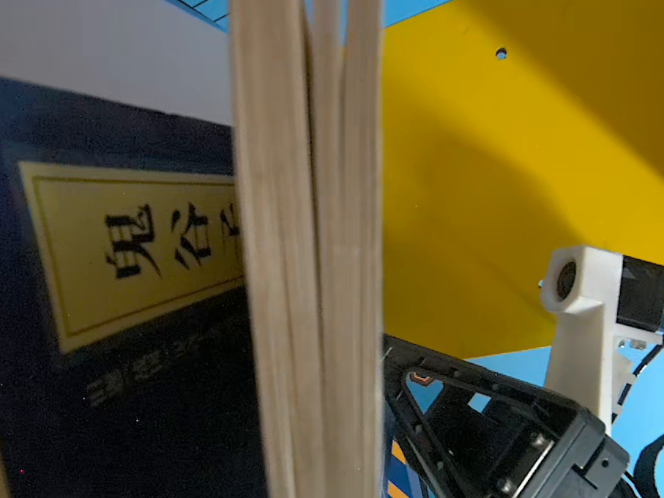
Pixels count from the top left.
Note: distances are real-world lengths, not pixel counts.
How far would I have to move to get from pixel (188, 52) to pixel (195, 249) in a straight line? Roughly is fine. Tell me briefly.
~0.07 meters

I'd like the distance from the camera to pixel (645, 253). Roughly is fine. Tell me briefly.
Depth: 0.28 meters.

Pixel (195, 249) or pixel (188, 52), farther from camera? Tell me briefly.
Pixel (188, 52), by depth.

